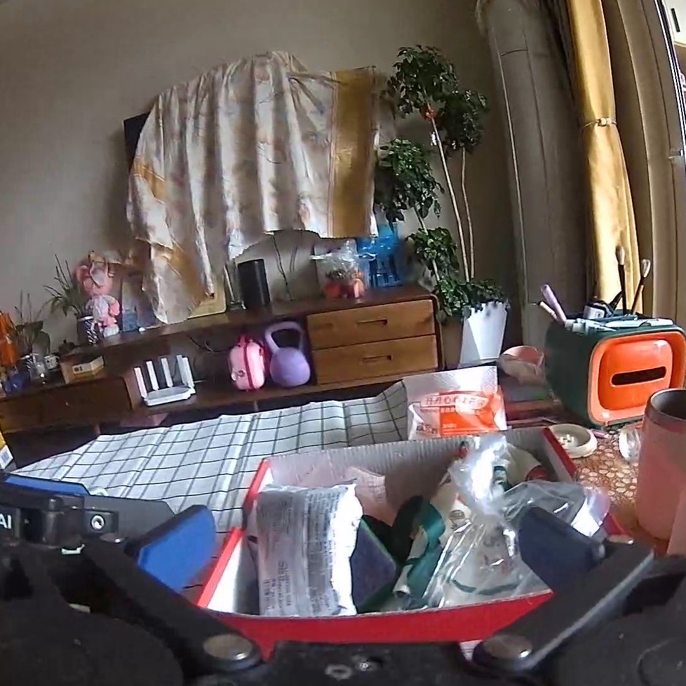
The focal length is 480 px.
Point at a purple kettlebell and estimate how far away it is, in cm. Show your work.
Position in the image: (289, 364)
Edge pixels: (281, 322), (293, 386)
Size in the image = √((293 − 281)² + (386 − 322)²) = 65 px
True size ≈ 27.1 cm
Distance from the camera = focal length × true size ÷ size in the image = 480 × 27.1 ÷ 65 = 200.1 cm
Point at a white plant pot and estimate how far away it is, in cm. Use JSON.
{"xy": [486, 324], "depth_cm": 191.9}
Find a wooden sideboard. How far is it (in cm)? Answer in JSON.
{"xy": [377, 338], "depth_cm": 189.9}
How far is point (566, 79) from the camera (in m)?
1.420
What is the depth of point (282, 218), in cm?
190.8
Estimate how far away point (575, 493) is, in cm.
30.8
